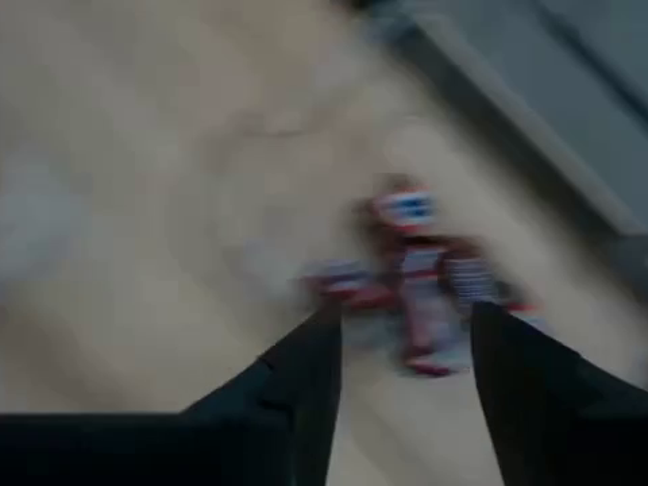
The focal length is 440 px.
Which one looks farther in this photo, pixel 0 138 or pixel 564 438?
pixel 0 138

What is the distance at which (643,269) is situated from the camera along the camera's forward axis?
25.6 centimetres

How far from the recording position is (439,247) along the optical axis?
0.236 meters

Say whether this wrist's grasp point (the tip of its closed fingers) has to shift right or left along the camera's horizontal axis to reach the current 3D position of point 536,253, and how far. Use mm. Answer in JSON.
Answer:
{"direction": "right", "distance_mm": 113}

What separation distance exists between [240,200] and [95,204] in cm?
7.6

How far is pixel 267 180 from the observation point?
0.254 meters

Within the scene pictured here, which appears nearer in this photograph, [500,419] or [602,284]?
[500,419]

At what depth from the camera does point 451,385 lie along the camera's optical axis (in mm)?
243

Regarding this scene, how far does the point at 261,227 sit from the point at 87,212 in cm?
9.1

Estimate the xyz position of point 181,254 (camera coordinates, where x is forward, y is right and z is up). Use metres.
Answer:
(0.242, -0.076, -0.006)

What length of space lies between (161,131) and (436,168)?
0.528ft

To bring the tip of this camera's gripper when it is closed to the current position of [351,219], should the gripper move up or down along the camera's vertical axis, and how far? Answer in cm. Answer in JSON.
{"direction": "up", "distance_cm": 3.3}

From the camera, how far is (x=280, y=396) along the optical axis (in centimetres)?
6.4

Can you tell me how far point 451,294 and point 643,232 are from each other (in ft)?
0.489

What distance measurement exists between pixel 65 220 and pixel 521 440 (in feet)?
0.793

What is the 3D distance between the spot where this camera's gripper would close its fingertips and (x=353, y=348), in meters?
0.139

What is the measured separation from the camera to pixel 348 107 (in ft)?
0.876

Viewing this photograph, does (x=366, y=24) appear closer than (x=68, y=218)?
No

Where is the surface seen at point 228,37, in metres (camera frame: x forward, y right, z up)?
(0.267, -0.056, 0.123)

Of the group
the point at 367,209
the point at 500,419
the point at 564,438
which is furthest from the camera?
the point at 367,209

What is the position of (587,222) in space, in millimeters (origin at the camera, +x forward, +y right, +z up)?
(265, 167, 13)

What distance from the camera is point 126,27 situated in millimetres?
261

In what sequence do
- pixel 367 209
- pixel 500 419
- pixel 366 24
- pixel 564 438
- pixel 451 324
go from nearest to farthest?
1. pixel 564 438
2. pixel 500 419
3. pixel 451 324
4. pixel 367 209
5. pixel 366 24

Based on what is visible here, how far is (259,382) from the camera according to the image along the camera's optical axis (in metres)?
0.068

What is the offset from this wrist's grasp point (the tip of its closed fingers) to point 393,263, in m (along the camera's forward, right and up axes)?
(0.121, 0.018, 0.008)

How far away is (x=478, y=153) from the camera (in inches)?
10.65
